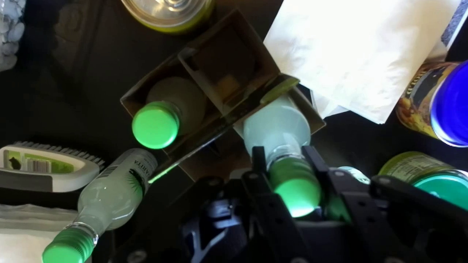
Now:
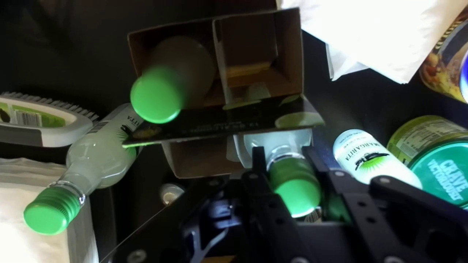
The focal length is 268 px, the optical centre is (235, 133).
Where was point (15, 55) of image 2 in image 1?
[30, 108]
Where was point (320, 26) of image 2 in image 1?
[305, 77]
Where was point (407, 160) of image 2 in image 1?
hidden
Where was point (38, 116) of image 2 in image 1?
[48, 163]
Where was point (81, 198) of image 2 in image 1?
[94, 239]
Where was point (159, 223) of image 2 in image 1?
on the gripper
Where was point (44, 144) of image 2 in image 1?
[53, 190]
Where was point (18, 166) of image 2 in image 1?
[24, 212]
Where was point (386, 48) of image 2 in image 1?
[364, 94]
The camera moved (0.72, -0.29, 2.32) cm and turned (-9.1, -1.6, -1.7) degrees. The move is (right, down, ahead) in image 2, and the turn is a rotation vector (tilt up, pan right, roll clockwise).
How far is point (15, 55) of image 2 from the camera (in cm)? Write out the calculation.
Match in image 1: (30, 108)
Lens distortion: small
Without the rotation = (30, 108) rotated by (9.1, 1.6, 1.7) degrees = (37, 59)
Disparity in x = 37 - 15 = 22 px
Pixels from centre = 37 - 235 = -198 px
Depth = (focal length * move right - pixels from centre * move ahead) / disparity = (268 * 0.72 - (-198) * 2.32) / 22 = (192.96 - (-459.36)) / 22 = 652.32 / 22 = 29.7 cm
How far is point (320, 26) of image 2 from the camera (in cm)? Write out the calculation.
Match in image 1: (305, 77)
Lens distortion: small
Without the rotation = (305, 77) rotated by (9.1, 1.6, 1.7) degrees = (319, 32)
Disparity in y = 32 - 26 = 6 px, too small to triangulate
Estimated depth: about 26.9 cm
